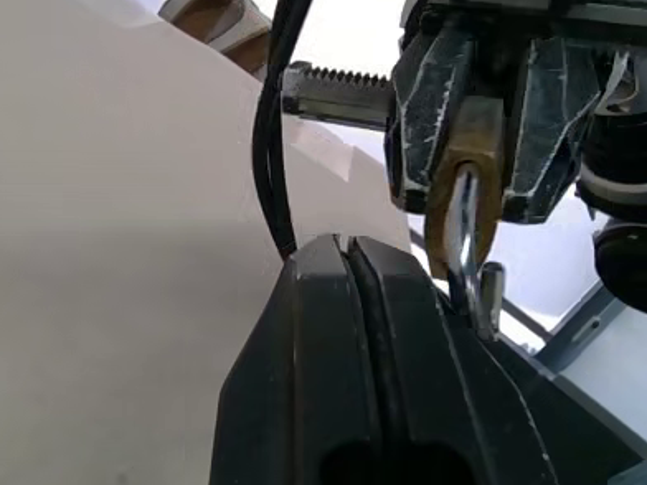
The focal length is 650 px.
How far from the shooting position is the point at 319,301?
0.075m

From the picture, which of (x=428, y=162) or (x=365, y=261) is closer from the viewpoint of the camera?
(x=365, y=261)

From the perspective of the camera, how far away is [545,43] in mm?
147

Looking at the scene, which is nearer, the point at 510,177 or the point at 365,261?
the point at 365,261

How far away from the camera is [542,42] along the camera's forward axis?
148 mm

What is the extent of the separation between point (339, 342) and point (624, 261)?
30.1 cm

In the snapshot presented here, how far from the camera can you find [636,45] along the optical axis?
15.2 cm

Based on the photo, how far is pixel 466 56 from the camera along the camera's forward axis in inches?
5.47

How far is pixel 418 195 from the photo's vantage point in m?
0.109

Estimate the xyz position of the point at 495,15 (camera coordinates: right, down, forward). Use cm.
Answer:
(4.0, -5.3, 15.2)

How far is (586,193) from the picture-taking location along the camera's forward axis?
1.100 feet

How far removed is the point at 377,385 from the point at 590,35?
0.122 metres

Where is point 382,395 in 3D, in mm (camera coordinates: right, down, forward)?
(6, 15, 66)

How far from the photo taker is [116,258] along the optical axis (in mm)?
280

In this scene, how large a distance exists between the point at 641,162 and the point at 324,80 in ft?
0.618

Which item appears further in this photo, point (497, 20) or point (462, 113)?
point (497, 20)

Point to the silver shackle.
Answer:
(464,231)
